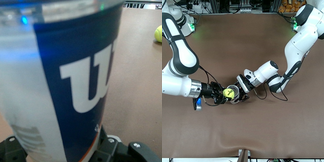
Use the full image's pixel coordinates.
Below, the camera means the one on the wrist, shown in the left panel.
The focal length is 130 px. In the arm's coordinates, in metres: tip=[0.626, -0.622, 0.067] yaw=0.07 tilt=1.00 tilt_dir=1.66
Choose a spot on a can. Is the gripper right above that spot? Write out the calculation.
Can: pixel (66, 67)
Spot straight below the gripper: (69, 154)
Gap right in the image ≈ 0.011 m, after correcting for the viewing angle (in raw pixels, the point is left of the landing spot)
Gap up in the image ≈ -0.033 m, after correcting for the viewing angle (in raw pixels, the point is above the landing spot)
Image right, in the arm's axes = (cos(yaw), sin(yaw)) = (cos(0.07), sin(0.07)) = (0.998, 0.070)
Image up, in the arm's axes = (-sin(yaw), cos(yaw)) = (-0.070, 0.998)
Move = gap right × image right + gap up × image up = 0.011 × (0.998, 0.070) + (-0.033) × (-0.070, 0.998) = (0.013, -0.032) m
Goal = tip + move = (0.626, -0.622) + (0.013, -0.032) = (0.639, -0.654) m
Length of the move = √(0.013² + (-0.032)²) = 0.035 m
Lined up (within 0.02 m)? 0.035 ≥ 0.02, so no
